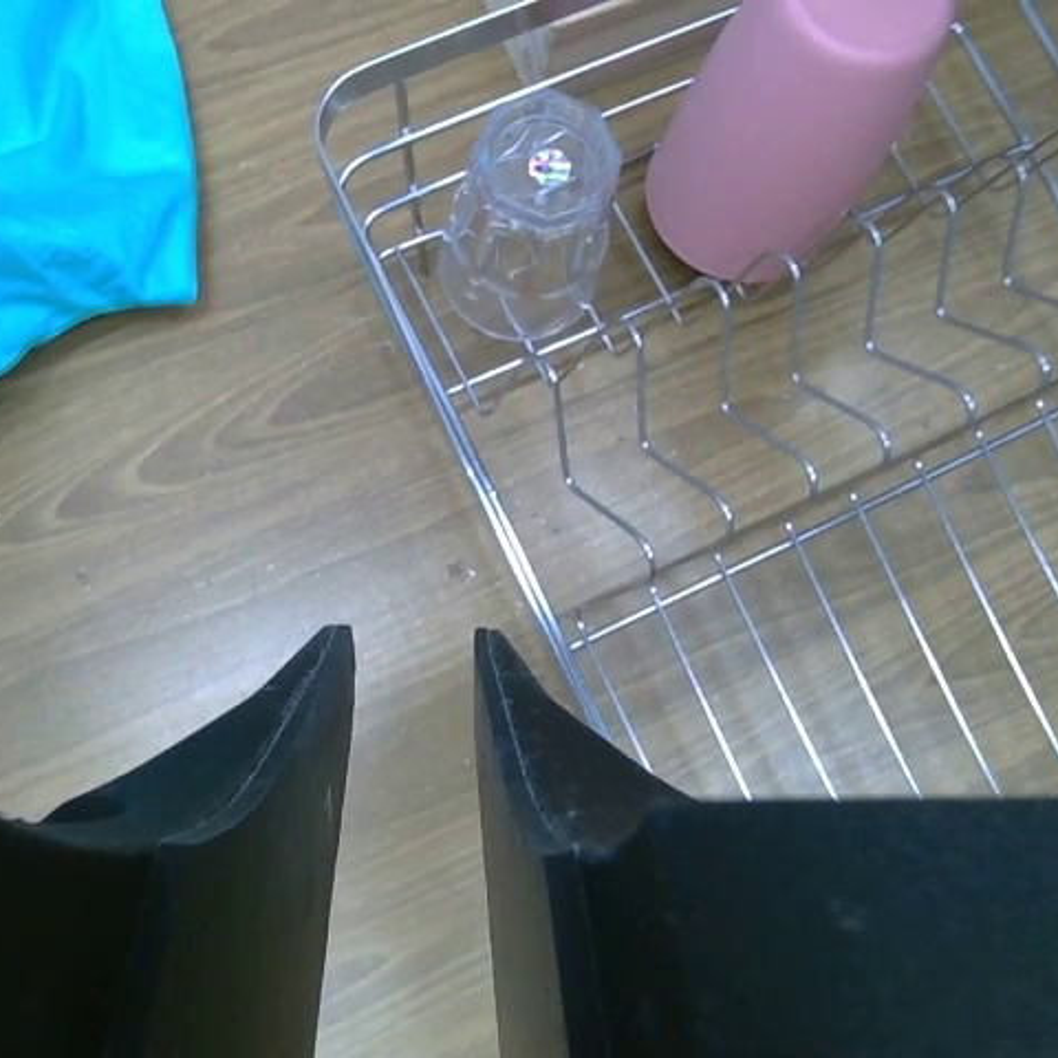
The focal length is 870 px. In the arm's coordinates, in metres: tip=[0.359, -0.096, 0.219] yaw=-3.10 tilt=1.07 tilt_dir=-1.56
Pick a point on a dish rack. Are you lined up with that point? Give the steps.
Dish rack: pixel (818, 519)
Where the gripper would land, going straight down: (406, 684)
Offset right in the picture ≈ 0.173 m
Offset up in the picture ≈ 0.067 m
Picture right, in the arm's axes = (cos(yaw), sin(yaw)) = (cos(-3.10), sin(-3.10)) = (-0.999, -0.042)
Picture up, in the arm's axes = (-sin(yaw), cos(yaw)) = (0.042, -0.999)
Move = offset right · picture right + offset up · picture up = 0.173 · (-0.999, -0.042) + 0.067 · (0.042, -0.999) = (-0.170, -0.074) m
New position = tip + move = (0.359, -0.096) + (-0.170, -0.074) = (0.189, -0.170) m
Length of the move = √((-0.170)² + (-0.074)²) = 0.185 m
Lined up (within 0.02 m)? 0.185 ≥ 0.02, so no
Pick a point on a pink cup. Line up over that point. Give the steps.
Pink cup: pixel (787, 122)
Where the gripper would land, going straight down: (406, 684)
Offset right in the picture ≈ 0.117 m
Offset up in the picture ≈ 0.167 m
Picture right, in the arm's axes = (cos(yaw), sin(yaw)) = (cos(-3.10), sin(-3.10)) = (-0.999, -0.042)
Picture up, in the arm's axes = (-sin(yaw), cos(yaw)) = (0.042, -0.999)
Move = offset right · picture right + offset up · picture up = 0.117 · (-0.999, -0.042) + 0.167 · (0.042, -0.999) = (-0.110, -0.172) m
New position = tip + move = (0.359, -0.096) + (-0.110, -0.172) = (0.249, -0.268) m
Length of the move = √((-0.110)² + (-0.172)²) = 0.204 m
Lined up before moving (within 0.02 m)? 0.204 ≥ 0.02, so no
